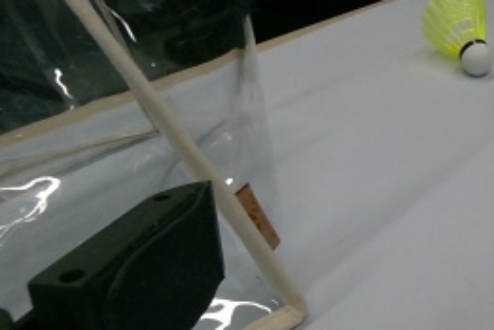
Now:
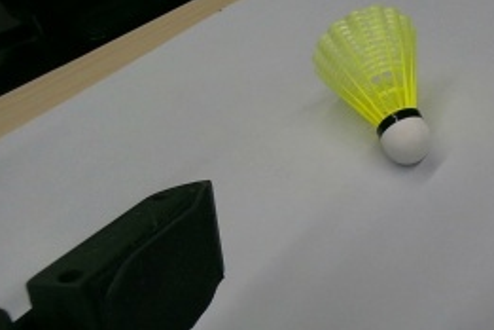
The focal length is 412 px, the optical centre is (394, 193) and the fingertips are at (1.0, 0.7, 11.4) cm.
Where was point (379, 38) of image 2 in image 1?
[464, 1]
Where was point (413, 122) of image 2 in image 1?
[482, 46]
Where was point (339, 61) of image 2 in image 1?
[439, 16]
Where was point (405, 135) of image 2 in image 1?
[477, 52]
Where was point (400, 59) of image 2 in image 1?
[476, 13]
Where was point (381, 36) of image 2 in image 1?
[465, 0]
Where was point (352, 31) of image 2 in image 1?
out of view
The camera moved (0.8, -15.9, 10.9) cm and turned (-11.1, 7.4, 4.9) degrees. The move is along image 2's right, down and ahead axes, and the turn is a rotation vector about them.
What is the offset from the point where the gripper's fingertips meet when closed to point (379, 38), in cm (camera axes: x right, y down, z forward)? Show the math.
Same point in image 1: (464, 1)
Lens distortion: small
Corrected for the turn = (464, 1) rotated by (11.1, -7.4, -4.9) degrees = (393, -108)
Parallax in y = -108 - 38 = -146 px
Pixels from centre = -108 - 193 = -301 px
Depth = (focal length * move down - pixels from centre * move ahead) / parallax = (412 * (-15.9) - (-301) * 10.9) / (-146) = (-6550.8 - (-3280.9)) / (-146) = -3269.9 / (-146) = 22.4 cm
Right of the camera = (x - centre x) * depth / focal length = (379 - 394) * 22.4 / 412 = -0.8 cm
Down from the camera = (y - centre y) * depth / focal length = (38 - 193) * 22.4 / 412 = -8.4 cm
From the fingertips = (right, down, depth) - fingertips = (-0.8, -8.4, 22.4) - (1.0, 0.7, 11.4) = (-1.8, -9.1, 11.0) cm
Between the fingers? no
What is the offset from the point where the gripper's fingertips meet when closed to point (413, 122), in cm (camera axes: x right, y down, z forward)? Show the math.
Same point in image 1: (482, 46)
Lens distortion: small
Corrected for the turn = (482, 46) rotated by (11.1, -7.4, -4.9) degrees = (416, -54)
Parallax in y = -54 - 122 = -176 px
Pixels from centre = -54 - 193 = -247 px
Depth = (focal length * move down - pixels from centre * move ahead) / parallax = (412 * (-15.9) - (-247) * 10.9) / (-176) = (-6550.8 - (-2692.3)) / (-176) = -3858.5 / (-176) = 21.9 cm
Right of the camera = (x - centre x) * depth / focal length = (413 - 394) * 21.9 / 412 = 1.0 cm
Down from the camera = (y - centre y) * depth / focal length = (122 - 193) * 21.9 / 412 = -3.8 cm
From the fingertips = (right, down, depth) - fingertips = (1.0, -3.8, 21.9) - (1.0, 0.7, 11.4) = (0.0, -4.5, 10.5) cm
Between the fingers? no
